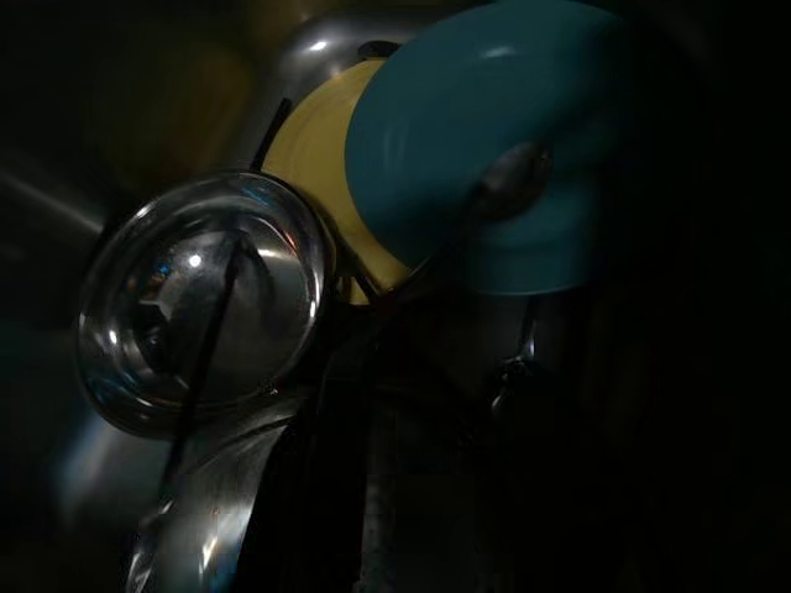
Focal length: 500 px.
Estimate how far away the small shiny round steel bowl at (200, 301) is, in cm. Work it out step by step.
Real size ~ 16.0 cm
Edges: (77, 343), (331, 257)
Size in the image = sqrt((331 - 77)**2 + (343 - 257)**2) = 268 px
Depth = focal length * real size / size in the image = 500 * 16.0 / 268 = 29.9 cm
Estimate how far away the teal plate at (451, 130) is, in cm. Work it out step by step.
Real size ~ 16.5 cm
Edges: (355, 111), (602, 162)
Size in the image = sqrt((602 - 355)**2 + (162 - 111)**2) = 252 px
Depth = focal length * real size / size in the image = 500 * 16.5 / 252 = 32.7 cm
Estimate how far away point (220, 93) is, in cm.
38.7
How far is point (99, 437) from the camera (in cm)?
32.5
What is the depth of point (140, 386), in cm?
29.3
